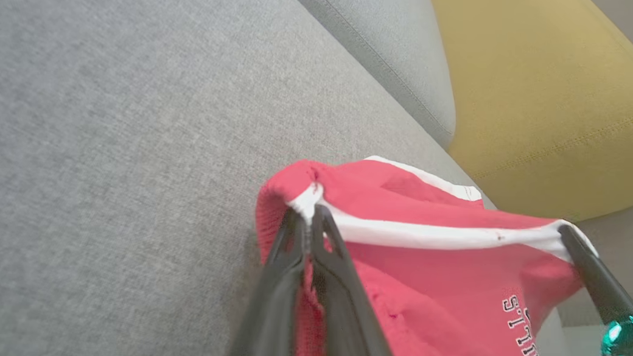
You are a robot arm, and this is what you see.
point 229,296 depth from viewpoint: 4.7in
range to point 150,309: 3.9in
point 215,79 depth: 6.2in
